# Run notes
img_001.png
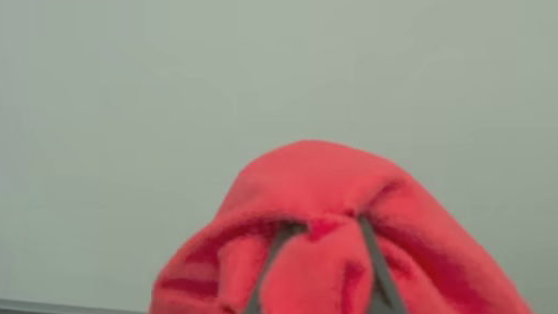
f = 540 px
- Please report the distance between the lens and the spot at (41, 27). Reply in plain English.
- It's roughly 602 millimetres from the lens.
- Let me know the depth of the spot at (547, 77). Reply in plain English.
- About 519 millimetres.
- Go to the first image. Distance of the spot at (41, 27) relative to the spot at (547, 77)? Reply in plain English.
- Around 532 millimetres, point to point.
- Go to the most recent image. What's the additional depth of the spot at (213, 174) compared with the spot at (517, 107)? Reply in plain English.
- Around 107 millimetres deeper.
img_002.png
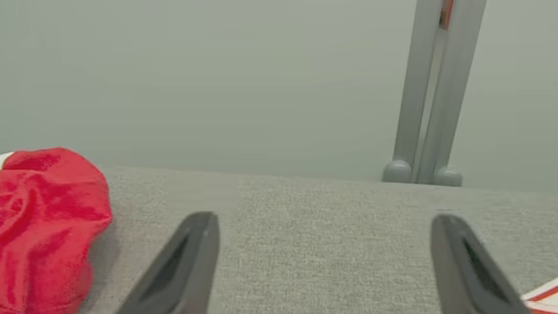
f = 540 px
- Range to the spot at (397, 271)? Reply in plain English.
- The depth is 299 millimetres.
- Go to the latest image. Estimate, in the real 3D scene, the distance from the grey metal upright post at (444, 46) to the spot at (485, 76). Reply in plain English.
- The distance is about 66 millimetres.
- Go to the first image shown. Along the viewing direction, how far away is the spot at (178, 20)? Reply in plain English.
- I'd say 568 millimetres.
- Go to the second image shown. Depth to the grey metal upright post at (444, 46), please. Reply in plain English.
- The depth is 664 millimetres.
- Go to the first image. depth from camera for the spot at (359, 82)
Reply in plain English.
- Estimated at 560 millimetres.
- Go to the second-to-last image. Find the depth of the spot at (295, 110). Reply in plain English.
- 588 millimetres.
